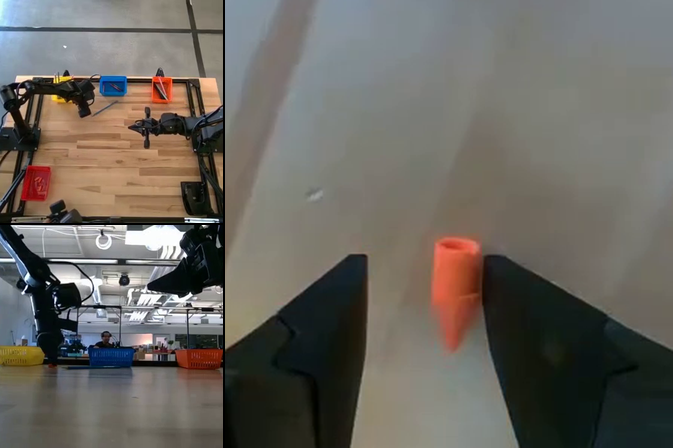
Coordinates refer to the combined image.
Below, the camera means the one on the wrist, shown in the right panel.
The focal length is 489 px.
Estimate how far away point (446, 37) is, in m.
0.113
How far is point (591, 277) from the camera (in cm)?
11.4
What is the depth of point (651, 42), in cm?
10.5
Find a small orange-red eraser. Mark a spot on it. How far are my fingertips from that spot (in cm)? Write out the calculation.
Where the fingertips would meet: at (434, 280), depth ~ 11.0 cm
Small orange-red eraser: at (456, 283), depth ~ 11.5 cm
Forward = object depth - fingertip depth = 11.5 - 11.0 = 0.5 cm
Right of the fingertips ~ 0.6 cm
Down from the fingertips ~ 0.2 cm
Total distance = sqrt(forward**2 + right**2 + down**2) = sqrt(0.5**2 + 0.6**2 + 0.2**2) = 0.8 cm
